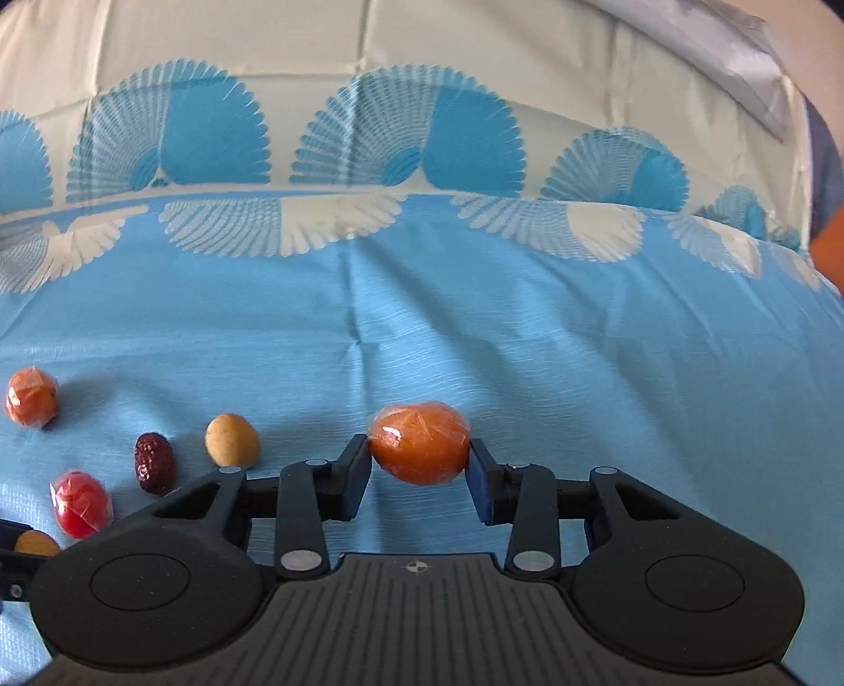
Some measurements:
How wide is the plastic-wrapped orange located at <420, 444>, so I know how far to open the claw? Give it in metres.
0.032m
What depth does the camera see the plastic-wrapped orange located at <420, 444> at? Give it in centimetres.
11.9cm
